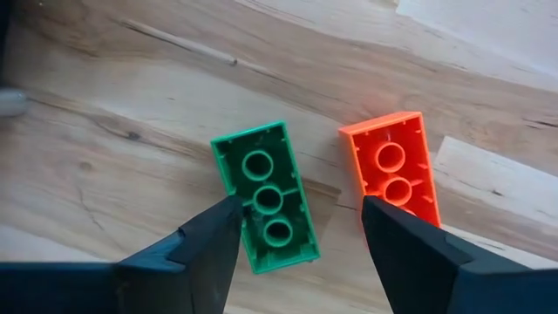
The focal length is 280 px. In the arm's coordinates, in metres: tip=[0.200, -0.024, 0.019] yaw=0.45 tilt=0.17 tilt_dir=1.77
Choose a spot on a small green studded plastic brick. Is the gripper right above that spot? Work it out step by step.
Small green studded plastic brick: at (264, 194)
Where the gripper would land: (302, 196)
Error right in the picture ≈ -0.017 m
Error up in the picture ≈ 0.000 m
Picture right, in the arm's axes = (cos(yaw), sin(yaw)) = (cos(0.45), sin(0.45)) = (0.900, 0.435)
Picture up, in the arm's axes = (-sin(yaw), cos(yaw)) = (-0.435, 0.900)
Move = error right × picture right + error up × picture up = -0.017 × (0.900, 0.435) + 0.000 × (-0.435, 0.900) = (-0.015, -0.007) m
New position = tip + move = (0.200, -0.024) + (-0.015, -0.007) = (0.185, -0.031) m
Length of the move = √((-0.015)² + (-0.007)²) = 0.017 m
Lined up (within 0.02 m)? 0.017 < 0.02, so yes
